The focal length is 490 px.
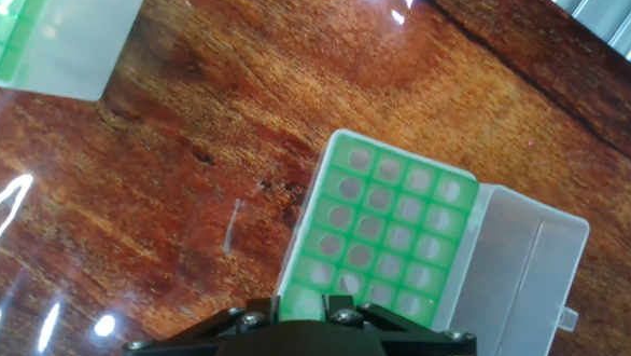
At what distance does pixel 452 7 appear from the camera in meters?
0.400

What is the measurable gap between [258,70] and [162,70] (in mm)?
78

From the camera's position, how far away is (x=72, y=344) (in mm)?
399

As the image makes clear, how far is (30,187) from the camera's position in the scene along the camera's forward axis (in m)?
0.390

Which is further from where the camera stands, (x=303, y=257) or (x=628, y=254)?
(x=628, y=254)

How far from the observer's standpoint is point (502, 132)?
408 mm

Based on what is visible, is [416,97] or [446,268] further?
[416,97]

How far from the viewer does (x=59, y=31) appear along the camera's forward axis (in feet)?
0.933

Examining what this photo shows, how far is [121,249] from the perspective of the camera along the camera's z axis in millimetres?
397

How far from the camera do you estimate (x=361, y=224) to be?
27.1 centimetres

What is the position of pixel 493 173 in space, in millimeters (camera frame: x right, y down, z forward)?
(149, -4, 409)

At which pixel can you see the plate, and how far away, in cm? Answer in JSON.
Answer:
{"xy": [392, 228], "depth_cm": 27.1}

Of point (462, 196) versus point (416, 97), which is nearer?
point (462, 196)

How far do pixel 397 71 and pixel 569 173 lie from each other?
0.168 metres

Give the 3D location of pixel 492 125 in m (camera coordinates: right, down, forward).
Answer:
(0.147, -0.043, 0.407)

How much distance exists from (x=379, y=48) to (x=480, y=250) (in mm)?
185

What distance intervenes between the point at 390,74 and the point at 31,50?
25.6 centimetres

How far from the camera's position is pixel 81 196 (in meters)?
0.392
